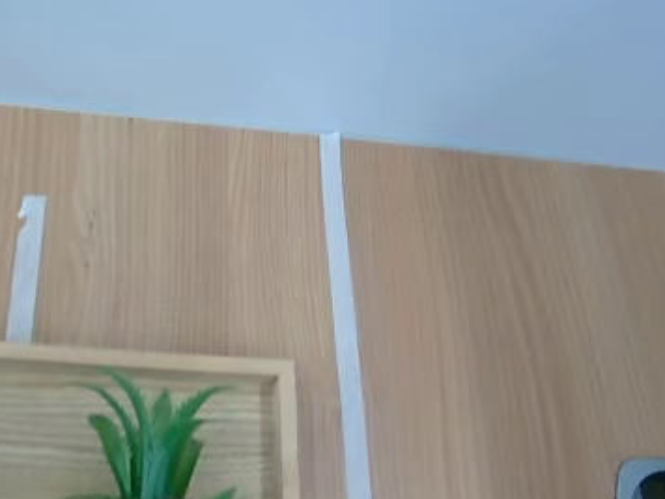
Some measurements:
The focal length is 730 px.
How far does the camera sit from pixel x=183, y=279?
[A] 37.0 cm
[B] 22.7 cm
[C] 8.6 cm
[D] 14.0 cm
A
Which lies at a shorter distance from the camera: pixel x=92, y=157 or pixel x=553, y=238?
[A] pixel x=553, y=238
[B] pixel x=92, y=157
B
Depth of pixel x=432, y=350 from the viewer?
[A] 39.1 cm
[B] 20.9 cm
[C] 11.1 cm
A
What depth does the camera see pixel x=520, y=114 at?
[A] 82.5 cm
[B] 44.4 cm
B
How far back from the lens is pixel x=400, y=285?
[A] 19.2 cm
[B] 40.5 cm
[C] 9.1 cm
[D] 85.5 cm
B
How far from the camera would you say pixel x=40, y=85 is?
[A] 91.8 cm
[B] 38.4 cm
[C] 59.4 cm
B
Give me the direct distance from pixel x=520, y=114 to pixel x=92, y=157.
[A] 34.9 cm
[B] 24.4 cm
B
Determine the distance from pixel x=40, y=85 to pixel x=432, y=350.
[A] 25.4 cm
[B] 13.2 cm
A
